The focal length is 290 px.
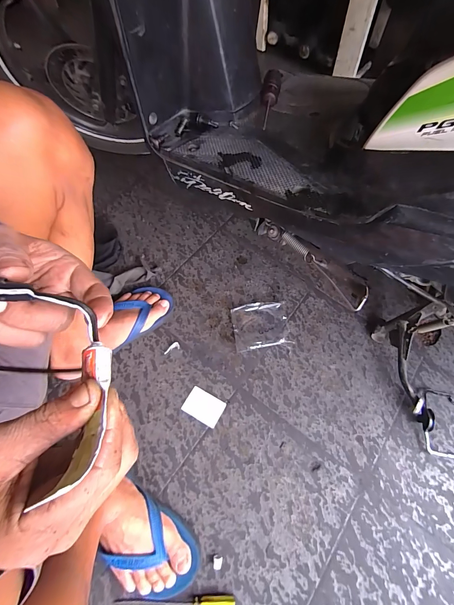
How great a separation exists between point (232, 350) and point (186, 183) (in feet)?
1.143

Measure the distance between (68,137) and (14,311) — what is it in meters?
0.242

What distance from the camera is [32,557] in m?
0.159

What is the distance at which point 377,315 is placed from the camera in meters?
0.642

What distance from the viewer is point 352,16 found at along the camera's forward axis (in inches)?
32.74

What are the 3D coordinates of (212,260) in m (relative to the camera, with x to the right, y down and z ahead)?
(-0.028, -0.109, 0.734)

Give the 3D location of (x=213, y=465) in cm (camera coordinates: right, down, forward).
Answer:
(-1.8, 30.3, 55.0)

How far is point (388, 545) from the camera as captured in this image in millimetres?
473

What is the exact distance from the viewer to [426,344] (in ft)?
1.996

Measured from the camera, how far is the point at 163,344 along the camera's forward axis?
2.141ft

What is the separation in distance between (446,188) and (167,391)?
0.569 metres

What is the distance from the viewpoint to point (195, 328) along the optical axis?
664 millimetres

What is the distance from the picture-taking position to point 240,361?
62.4 cm

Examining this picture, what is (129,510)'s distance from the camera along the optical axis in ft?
1.537

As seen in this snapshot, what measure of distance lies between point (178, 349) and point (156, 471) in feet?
0.747

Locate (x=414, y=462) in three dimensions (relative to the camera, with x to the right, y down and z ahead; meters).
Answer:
(0.366, 0.308, 0.518)

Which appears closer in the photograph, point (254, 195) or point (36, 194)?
point (36, 194)

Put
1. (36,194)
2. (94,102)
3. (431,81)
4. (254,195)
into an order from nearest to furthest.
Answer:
1. (431,81)
2. (36,194)
3. (254,195)
4. (94,102)

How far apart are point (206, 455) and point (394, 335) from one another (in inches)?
18.07

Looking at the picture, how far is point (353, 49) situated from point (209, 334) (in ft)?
3.442

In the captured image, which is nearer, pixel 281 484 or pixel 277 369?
pixel 281 484

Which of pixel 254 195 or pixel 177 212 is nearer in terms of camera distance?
pixel 254 195

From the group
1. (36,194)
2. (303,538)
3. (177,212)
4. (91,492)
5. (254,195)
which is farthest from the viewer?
(177,212)
